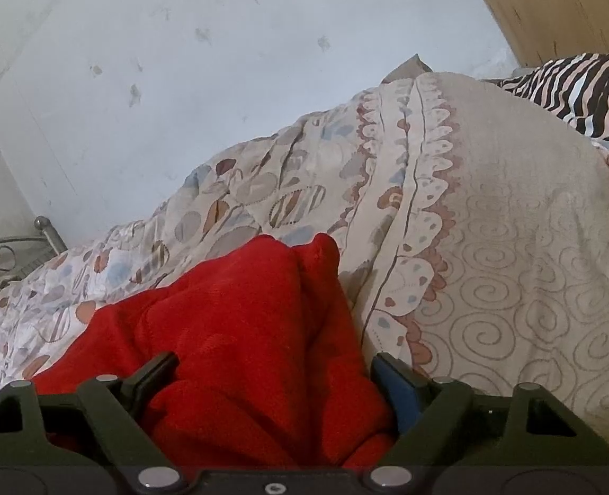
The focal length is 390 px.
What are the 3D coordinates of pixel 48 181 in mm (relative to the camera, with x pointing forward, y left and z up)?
(1686, 1283, 351)

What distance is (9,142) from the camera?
1.640 meters

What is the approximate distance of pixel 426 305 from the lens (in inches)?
5.88

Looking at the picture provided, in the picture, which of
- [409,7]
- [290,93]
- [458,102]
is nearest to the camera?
[458,102]

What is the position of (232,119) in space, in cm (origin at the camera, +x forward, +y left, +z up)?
(141.5, 26.2, 48.1)

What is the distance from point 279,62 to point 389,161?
3.562 ft

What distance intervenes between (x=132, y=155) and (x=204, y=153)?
13.63 inches

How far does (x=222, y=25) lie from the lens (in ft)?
4.169

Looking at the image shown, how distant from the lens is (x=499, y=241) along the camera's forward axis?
16.4 centimetres

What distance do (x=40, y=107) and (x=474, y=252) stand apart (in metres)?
2.040

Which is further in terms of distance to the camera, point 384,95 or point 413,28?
point 413,28

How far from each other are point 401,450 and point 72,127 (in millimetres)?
1925

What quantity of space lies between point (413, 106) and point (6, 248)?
1881mm

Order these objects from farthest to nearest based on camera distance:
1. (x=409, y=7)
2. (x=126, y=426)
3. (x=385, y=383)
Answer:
(x=409, y=7), (x=385, y=383), (x=126, y=426)

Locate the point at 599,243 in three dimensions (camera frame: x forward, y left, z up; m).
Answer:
(0.124, -0.116, 0.003)

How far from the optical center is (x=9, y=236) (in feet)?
5.145

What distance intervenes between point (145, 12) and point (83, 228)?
1.078 meters

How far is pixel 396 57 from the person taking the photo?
3.982 feet

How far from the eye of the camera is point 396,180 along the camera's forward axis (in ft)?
1.076

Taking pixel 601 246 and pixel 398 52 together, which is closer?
pixel 601 246

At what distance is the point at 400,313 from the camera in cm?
15.5

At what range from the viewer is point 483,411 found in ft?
0.249

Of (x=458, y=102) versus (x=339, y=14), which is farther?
(x=339, y=14)
